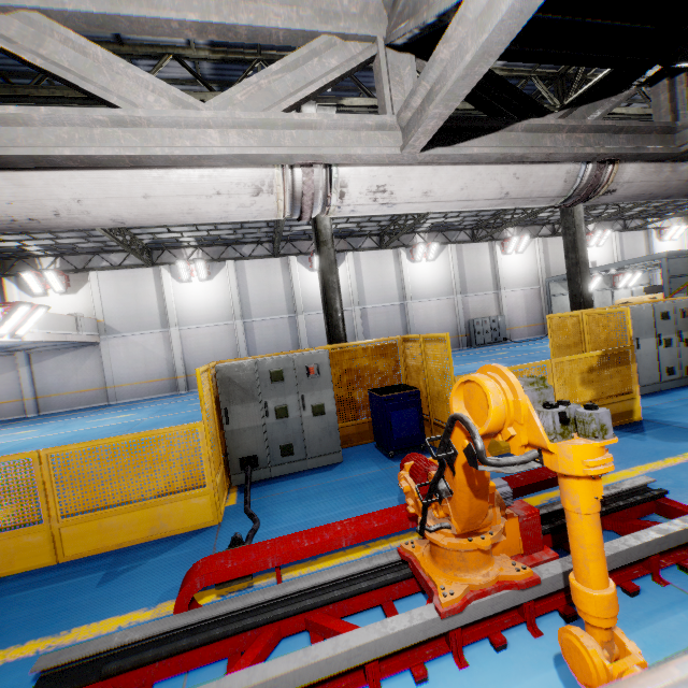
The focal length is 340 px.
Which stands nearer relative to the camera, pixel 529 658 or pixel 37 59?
pixel 37 59

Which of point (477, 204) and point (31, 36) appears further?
point (477, 204)

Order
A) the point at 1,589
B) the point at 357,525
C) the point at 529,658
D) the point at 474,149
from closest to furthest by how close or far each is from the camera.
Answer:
the point at 474,149 → the point at 529,658 → the point at 357,525 → the point at 1,589

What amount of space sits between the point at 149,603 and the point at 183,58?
10069 millimetres

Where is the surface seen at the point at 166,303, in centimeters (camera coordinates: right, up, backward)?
(-1096, 248, -2119)

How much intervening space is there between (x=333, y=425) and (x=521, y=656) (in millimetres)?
4442

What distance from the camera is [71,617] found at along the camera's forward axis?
347 centimetres

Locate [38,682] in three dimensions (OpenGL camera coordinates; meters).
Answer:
(-2.23, -2.47, -2.51)

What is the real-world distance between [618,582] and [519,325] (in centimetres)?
2757

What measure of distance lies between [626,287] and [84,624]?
116ft

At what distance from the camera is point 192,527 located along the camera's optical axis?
15.9 feet

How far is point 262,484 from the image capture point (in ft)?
20.1

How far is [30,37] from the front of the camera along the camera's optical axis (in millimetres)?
1461

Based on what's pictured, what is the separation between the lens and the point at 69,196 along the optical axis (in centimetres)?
163

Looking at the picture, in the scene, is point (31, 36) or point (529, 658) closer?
point (31, 36)

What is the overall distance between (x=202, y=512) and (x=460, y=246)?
85.2 ft

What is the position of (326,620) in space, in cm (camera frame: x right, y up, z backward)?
(-15, -227, -282)

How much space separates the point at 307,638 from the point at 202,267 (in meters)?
21.4

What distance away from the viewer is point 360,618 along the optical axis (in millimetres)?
3004

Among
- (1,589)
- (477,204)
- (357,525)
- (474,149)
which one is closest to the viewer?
(474,149)

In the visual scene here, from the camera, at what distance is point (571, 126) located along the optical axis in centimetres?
209

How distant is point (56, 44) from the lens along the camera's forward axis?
148 cm

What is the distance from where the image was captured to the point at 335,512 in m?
4.84
